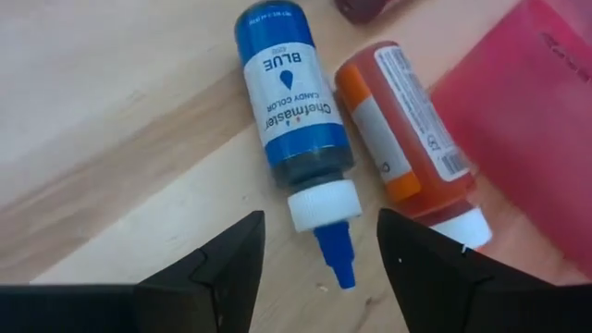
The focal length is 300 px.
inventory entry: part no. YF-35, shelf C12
> Operator check: the orange bottle seen at (x=407, y=139) left or right of TCP?
Right
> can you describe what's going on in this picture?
a blue chefmaster candy color bottle lies on a light tabletop next to an orange-red one with a white cap. there's a pinkish-red object on the right and part of something dark red at the top. two black gripper fingers reach in from the bottom edge.
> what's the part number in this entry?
the part number is YF-35.
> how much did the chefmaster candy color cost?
can't tell from the photo
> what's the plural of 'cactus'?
cacti or cactuses
> From the camera, how far is the orange bottle seen at (x=407, y=139)?
Approx. 12.6cm
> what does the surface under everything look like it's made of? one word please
wood
